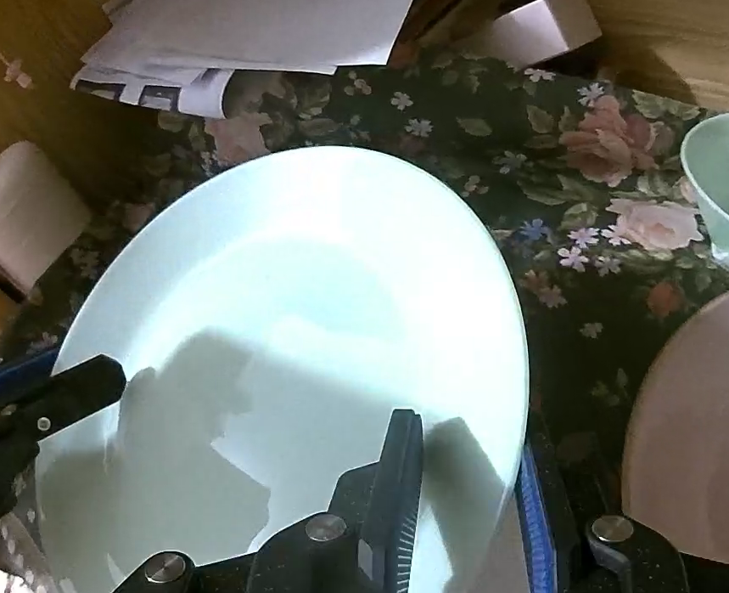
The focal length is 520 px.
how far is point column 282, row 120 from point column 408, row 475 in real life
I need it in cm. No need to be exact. 26 cm
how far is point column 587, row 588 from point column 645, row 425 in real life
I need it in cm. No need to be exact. 10 cm
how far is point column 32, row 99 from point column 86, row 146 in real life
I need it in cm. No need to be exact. 6 cm
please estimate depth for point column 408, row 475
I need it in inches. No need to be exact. 4 in
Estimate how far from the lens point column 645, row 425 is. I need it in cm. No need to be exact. 14 cm
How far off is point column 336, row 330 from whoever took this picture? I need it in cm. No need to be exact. 16 cm
